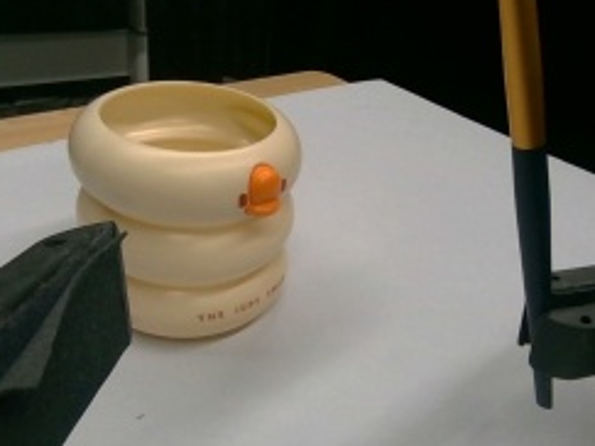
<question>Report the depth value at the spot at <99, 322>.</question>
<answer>I'd estimate 8 centimeters.</answer>
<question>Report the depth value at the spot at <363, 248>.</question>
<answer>I'd estimate 35 centimeters.</answer>
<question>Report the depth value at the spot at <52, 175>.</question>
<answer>I'd estimate 38 centimeters.</answer>
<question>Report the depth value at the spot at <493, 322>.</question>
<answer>I'd estimate 30 centimeters.</answer>
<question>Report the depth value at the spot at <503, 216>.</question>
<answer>I'd estimate 41 centimeters.</answer>
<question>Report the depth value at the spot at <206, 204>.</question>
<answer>I'd estimate 21 centimeters.</answer>
